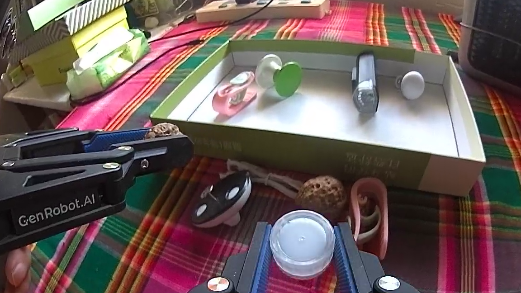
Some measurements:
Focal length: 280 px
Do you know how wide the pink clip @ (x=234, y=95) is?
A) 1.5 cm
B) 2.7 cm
B)
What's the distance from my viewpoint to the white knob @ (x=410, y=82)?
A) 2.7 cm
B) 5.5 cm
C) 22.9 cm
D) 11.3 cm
C)
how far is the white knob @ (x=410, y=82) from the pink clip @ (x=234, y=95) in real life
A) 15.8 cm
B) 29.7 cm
A)
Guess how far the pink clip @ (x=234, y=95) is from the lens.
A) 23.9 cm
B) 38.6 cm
A)
